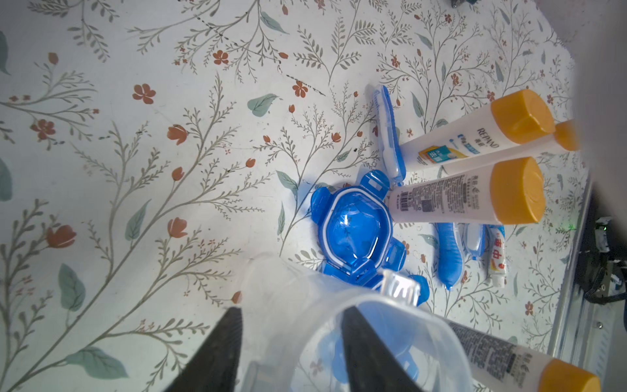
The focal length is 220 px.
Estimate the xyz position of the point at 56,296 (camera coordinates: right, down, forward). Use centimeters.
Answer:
(-16.3, 6.5, 14.7)

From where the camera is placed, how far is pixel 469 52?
12.84 inches

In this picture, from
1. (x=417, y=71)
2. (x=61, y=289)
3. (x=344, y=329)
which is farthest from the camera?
(x=417, y=71)

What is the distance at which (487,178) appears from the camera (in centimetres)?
15.7

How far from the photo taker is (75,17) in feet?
0.55

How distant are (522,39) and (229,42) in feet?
1.63

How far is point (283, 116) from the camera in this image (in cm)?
21.1

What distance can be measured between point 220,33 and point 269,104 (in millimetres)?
73

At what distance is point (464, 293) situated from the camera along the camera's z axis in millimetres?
263

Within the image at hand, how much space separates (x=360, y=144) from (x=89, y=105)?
0.768 ft

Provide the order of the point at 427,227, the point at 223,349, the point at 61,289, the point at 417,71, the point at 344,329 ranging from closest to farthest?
1. the point at 223,349
2. the point at 344,329
3. the point at 61,289
4. the point at 427,227
5. the point at 417,71

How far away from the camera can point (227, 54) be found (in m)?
0.20

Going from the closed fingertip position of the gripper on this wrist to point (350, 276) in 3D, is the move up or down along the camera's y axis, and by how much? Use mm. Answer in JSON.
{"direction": "down", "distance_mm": 24}

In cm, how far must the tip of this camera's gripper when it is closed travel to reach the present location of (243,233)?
10.6

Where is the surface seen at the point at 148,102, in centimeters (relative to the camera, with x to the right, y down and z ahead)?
(-12.0, -6.9, 17.6)

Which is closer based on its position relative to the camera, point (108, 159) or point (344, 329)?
point (344, 329)

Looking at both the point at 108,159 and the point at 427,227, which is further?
the point at 427,227

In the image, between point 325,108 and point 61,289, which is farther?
point 325,108

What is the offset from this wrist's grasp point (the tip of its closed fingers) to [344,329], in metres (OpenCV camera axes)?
(0.019, 0.002, -0.005)

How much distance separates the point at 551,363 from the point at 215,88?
0.32 metres

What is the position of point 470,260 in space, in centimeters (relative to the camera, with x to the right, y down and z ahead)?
(21.7, 7.8, 27.5)

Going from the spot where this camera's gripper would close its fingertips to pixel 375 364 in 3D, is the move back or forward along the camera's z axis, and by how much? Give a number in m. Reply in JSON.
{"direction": "back", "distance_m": 0.033}

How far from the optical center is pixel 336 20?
24.6cm

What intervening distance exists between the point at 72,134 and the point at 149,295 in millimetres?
124

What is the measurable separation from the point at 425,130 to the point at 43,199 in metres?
0.37

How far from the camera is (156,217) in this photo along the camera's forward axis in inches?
6.70

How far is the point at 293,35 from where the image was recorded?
0.23 m
